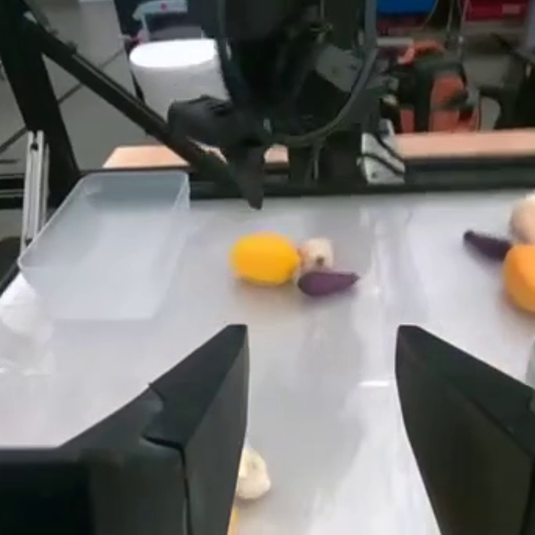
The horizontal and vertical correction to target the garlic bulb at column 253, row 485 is 1.0 inches to the left and 7.6 inches down.
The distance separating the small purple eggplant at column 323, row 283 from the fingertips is 14.8 inches.
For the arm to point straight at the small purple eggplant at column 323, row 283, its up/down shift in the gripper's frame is 5.4 inches down.
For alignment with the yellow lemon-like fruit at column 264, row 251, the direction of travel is left.
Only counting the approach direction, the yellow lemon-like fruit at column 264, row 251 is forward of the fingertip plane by 14.6 inches.
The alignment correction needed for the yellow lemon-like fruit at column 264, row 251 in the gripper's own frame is 0.9 inches to the left and 4.5 inches down.
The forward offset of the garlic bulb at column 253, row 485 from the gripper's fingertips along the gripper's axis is 6.0 inches.
